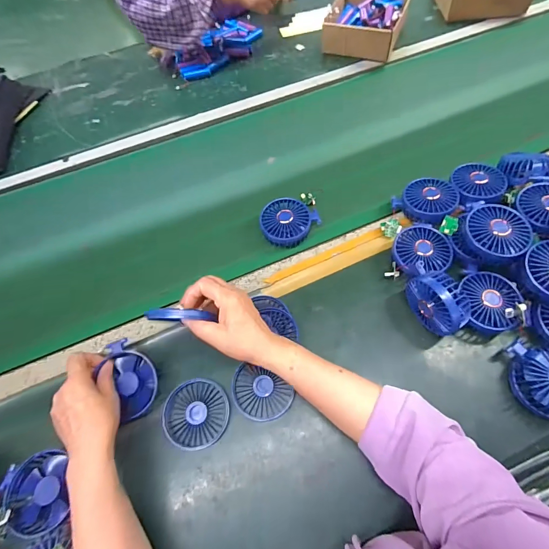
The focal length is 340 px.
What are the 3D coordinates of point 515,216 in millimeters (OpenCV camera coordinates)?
(348, -84, 479)

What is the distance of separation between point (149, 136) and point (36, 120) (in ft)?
0.946

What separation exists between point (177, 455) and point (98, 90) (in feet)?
2.948

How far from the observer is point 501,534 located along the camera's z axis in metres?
0.241

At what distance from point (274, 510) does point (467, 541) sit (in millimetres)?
255

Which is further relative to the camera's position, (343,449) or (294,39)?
(294,39)

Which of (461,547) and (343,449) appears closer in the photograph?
(461,547)

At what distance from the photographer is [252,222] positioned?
0.700 m

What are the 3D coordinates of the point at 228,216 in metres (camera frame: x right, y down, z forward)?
(-0.094, -0.120, 0.697)

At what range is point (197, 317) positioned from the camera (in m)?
0.443

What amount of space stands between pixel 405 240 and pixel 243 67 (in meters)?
0.650

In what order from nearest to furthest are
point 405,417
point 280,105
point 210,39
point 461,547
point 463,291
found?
1. point 461,547
2. point 405,417
3. point 463,291
4. point 280,105
5. point 210,39

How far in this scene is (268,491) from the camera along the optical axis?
454 millimetres

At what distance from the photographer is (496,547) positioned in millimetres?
241

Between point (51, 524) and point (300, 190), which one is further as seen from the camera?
point (300, 190)

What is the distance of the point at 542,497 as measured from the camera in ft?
1.398

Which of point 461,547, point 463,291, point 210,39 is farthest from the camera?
point 210,39

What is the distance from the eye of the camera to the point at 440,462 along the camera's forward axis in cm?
33.6

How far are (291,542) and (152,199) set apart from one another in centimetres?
61.0

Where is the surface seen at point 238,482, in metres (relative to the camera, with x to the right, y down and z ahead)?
(-0.047, 0.270, 0.459)

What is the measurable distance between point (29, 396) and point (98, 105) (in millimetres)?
673

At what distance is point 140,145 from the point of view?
0.760 meters

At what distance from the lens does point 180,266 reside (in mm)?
682
